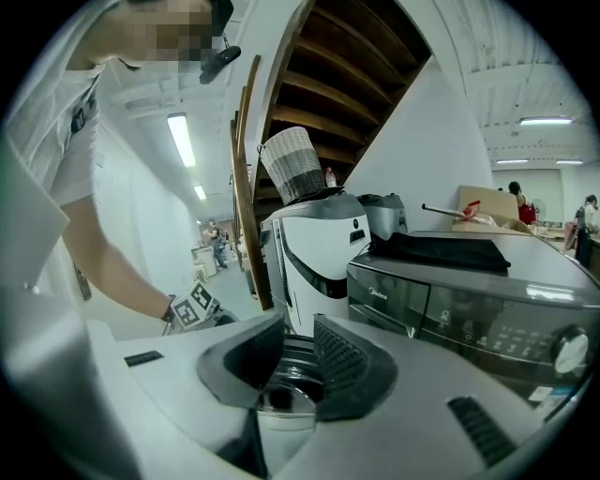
Looking at the surface at (217,125) and the surface at (180,278), what sits nearer the lens is the surface at (217,125).
In this image, the surface at (314,243) is behind the surface at (420,296) by roughly 0.470 metres.
The depth of the surface at (187,306) is 0.240 metres.
Between the surface at (414,295) and the surface at (379,187), the one lying at greater depth is the surface at (379,187).
Measured point to point, the surface at (187,306) and the surface at (414,295) are 0.447 metres apart.
Between the surface at (217,125) and the surface at (180,278), the distance is 2.561 metres.
In the real scene, the surface at (314,243) and the surface at (420,296) are separated by 0.499 metres, point to point.
